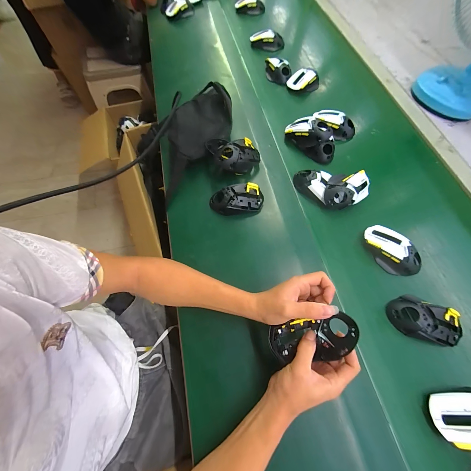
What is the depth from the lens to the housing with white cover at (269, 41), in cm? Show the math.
Edges: (249, 40), (283, 40)
Actual size across the line of sight ≈ 11.8 cm
Size in the image = 283 − 249 = 34 px
Focal length ≈ 210 px
Distance = focal length × actual size / size in the image = 210 × 11.8 / 34 = 72.9 cm
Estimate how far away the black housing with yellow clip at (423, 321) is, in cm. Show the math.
Edges: (385, 308), (463, 332)
Actual size across the line of sight ≈ 14.4 cm
Size in the image = √((463 − 385)² + (332 − 308)²) = 82 px
Distance = focal length × actual size / size in the image = 210 × 14.4 / 82 = 36.9 cm
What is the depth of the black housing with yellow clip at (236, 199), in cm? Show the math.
Edges: (209, 201), (263, 198)
Actual size across the line of sight ≈ 12.4 cm
Size in the image = √((263 − 209)² + (201 − 198)²) = 54 px
Distance = focal length × actual size / size in the image = 210 × 12.4 / 54 = 48.2 cm
